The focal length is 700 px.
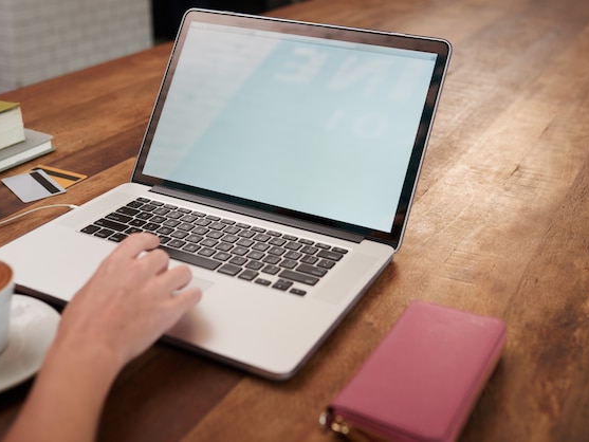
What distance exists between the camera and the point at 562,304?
78 centimetres

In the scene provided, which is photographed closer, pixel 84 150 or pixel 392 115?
pixel 392 115

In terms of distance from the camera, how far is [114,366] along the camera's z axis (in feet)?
1.94

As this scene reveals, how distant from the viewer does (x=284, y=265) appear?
776mm

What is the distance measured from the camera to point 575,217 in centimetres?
98

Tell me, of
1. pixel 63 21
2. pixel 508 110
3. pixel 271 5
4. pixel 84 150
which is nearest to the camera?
pixel 84 150

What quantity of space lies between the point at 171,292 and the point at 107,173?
0.45 meters

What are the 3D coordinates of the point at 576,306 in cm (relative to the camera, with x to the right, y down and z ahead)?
(31, 9, 78)

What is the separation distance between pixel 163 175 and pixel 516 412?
1.83 feet

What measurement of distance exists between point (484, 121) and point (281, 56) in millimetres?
555

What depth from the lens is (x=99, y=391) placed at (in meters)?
0.57

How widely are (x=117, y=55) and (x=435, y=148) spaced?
2.72m

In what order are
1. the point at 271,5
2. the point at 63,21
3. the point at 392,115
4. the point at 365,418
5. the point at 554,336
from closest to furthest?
1. the point at 365,418
2. the point at 554,336
3. the point at 392,115
4. the point at 63,21
5. the point at 271,5

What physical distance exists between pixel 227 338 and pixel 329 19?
1479 millimetres

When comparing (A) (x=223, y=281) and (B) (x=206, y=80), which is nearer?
(A) (x=223, y=281)

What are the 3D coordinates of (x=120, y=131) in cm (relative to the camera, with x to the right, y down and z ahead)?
(-31, -16, 125)

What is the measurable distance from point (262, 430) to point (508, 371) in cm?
25

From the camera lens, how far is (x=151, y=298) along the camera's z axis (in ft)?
2.14

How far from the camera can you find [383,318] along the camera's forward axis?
2.43ft

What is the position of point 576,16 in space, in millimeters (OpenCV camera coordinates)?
(876, -635, 2183)

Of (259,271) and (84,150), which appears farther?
(84,150)

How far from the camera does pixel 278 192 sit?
884 mm

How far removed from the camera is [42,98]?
1.38 m
